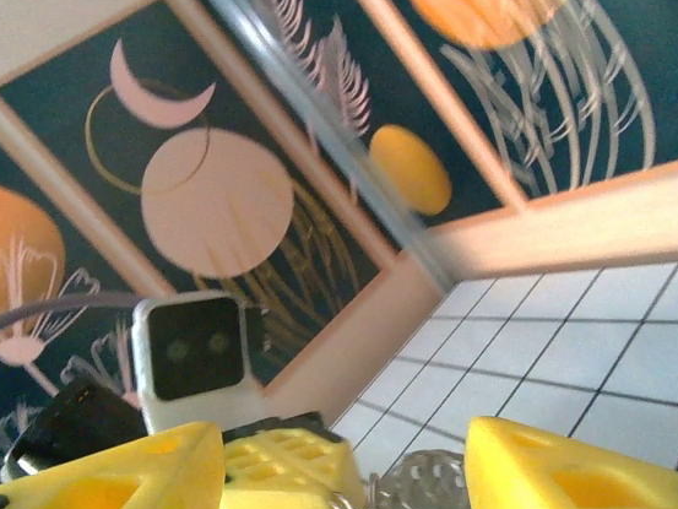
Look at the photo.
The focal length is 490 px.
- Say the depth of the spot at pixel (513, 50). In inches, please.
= 22.1
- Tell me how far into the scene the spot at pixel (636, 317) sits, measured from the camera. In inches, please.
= 20.8
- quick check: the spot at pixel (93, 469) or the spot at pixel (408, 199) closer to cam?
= spot at pixel (93, 469)
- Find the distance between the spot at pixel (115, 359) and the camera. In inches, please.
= 28.5
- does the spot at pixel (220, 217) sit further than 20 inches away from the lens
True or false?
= true
